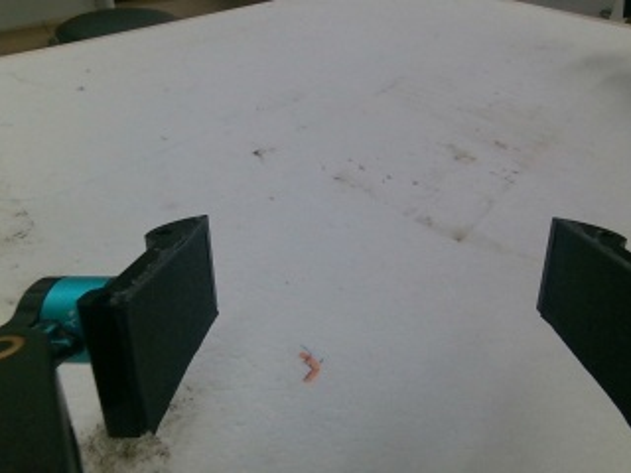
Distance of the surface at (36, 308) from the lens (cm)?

Depth: 7.6cm.

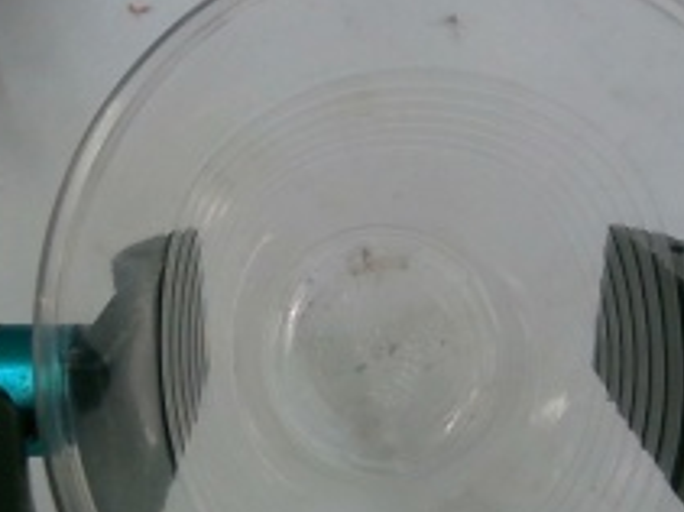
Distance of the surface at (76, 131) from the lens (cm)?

Depth: 28.6cm.

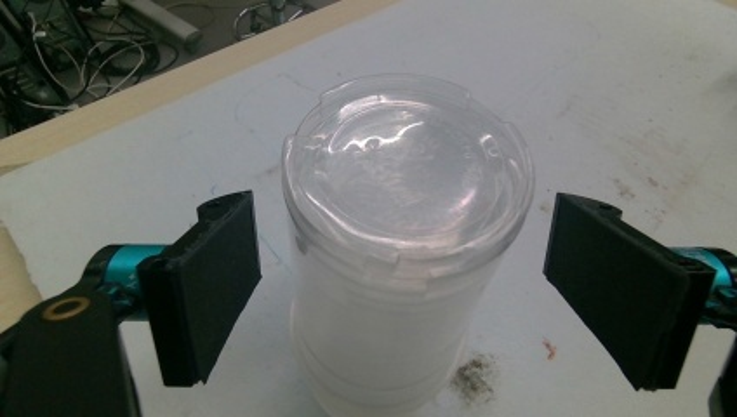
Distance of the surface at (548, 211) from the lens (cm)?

Depth: 29.7cm.

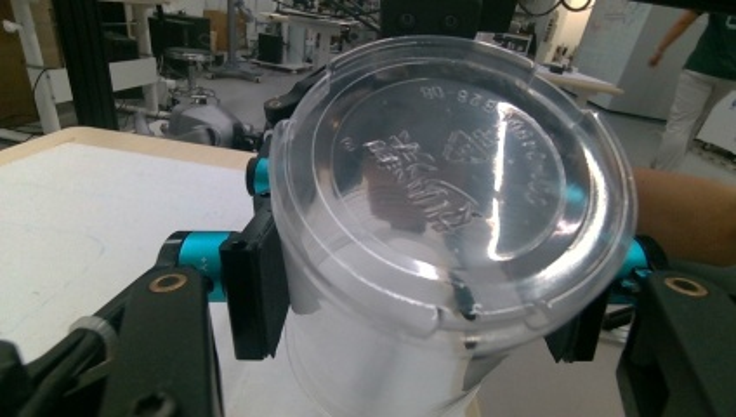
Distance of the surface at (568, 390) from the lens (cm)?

Depth: 95.0cm.

